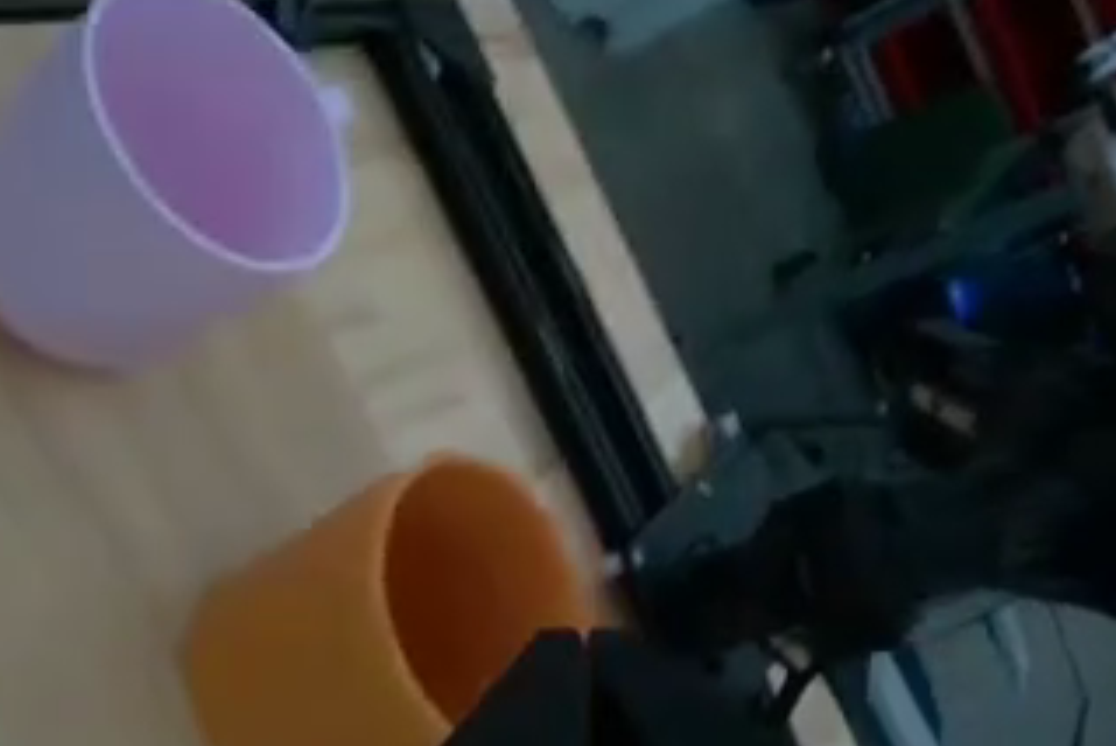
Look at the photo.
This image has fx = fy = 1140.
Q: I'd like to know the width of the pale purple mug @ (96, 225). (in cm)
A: 7.9
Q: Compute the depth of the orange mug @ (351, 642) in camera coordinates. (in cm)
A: 29.2
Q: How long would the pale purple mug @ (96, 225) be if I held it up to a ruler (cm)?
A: 11.4
